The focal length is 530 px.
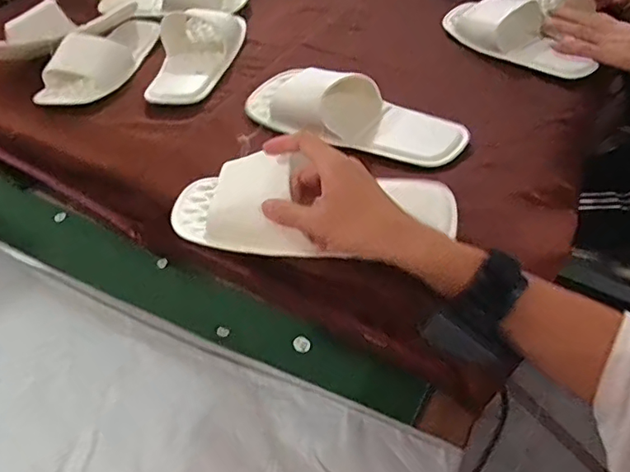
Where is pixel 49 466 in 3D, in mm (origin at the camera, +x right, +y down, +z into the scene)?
(-242, 210, 485)

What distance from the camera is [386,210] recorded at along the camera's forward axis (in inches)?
16.69

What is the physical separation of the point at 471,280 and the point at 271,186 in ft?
0.638

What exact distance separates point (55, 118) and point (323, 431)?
20.99 inches

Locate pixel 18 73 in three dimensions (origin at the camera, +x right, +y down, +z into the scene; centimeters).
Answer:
(-41.6, -22.9, 74.8)

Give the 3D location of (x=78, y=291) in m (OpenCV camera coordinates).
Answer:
(-0.272, 0.064, 0.613)

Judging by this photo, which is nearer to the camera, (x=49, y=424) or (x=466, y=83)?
(x=49, y=424)

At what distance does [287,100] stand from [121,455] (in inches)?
16.02

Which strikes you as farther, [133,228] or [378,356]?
[133,228]

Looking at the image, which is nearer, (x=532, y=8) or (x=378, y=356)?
(x=378, y=356)

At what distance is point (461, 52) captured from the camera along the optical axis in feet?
2.484

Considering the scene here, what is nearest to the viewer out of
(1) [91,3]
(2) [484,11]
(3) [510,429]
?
(2) [484,11]

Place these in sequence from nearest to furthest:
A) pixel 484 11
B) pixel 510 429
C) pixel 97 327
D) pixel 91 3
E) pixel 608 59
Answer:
pixel 97 327 < pixel 608 59 < pixel 484 11 < pixel 91 3 < pixel 510 429

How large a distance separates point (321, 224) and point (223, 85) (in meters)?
0.381

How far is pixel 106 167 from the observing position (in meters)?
0.643

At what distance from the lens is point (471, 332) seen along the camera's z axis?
0.415 metres

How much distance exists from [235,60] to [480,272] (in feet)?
1.732

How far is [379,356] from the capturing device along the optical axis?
0.535m

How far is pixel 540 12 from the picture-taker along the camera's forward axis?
0.751 meters

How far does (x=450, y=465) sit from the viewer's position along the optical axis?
46.8cm

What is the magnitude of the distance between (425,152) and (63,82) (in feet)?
1.608

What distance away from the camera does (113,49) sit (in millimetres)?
730

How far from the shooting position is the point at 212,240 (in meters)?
0.497
